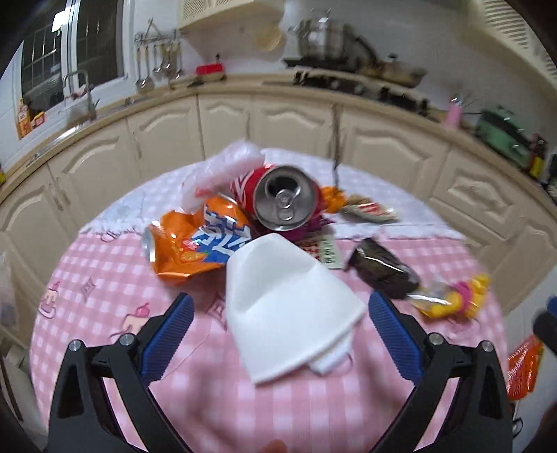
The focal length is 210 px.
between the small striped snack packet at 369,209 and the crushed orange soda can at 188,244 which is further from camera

small striped snack packet

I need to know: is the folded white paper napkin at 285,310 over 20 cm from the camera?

no

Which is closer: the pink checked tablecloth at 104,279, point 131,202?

pink checked tablecloth at 104,279

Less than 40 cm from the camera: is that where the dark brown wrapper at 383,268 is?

yes

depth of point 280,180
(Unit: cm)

16.5

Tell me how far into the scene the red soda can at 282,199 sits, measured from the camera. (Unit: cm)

16.8

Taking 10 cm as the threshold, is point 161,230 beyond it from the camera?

yes

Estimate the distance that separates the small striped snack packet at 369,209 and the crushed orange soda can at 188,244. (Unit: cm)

19.9

